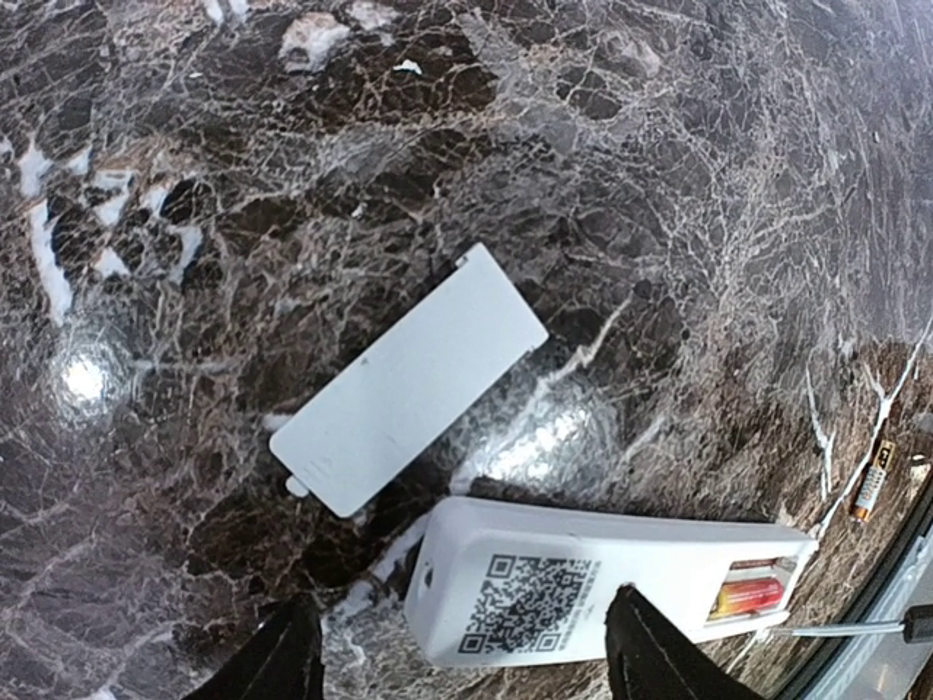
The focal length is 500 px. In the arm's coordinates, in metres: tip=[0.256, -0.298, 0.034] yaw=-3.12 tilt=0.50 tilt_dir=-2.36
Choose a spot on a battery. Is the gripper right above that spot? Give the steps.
Battery: at (863, 506)
Spot straight below the gripper: (466, 616)
Error right in the image ~ 0.218 m
Error up in the image ~ -0.035 m (as if seen from straight overhead; perspective puts the point's pixel above the landing spot)
Image right, in the arm's axes = (cos(yaw), sin(yaw)) = (cos(-3.12), sin(-3.12)) = (-1.000, -0.022)
Image up, in the arm's axes = (-sin(yaw), cos(yaw)) = (0.022, -1.000)
Move = error right * image right + error up * image up = 0.218 * (-1.000, -0.022) + (-0.035) * (0.022, -1.000) = (-0.219, 0.030) m
New position = tip + move = (0.256, -0.298) + (-0.219, 0.030) = (0.037, -0.268) m
Distance to move = sqrt((-0.219)**2 + 0.030**2) = 0.221 m
Lined up (within 0.02 m)? 0.221 >= 0.02, so no
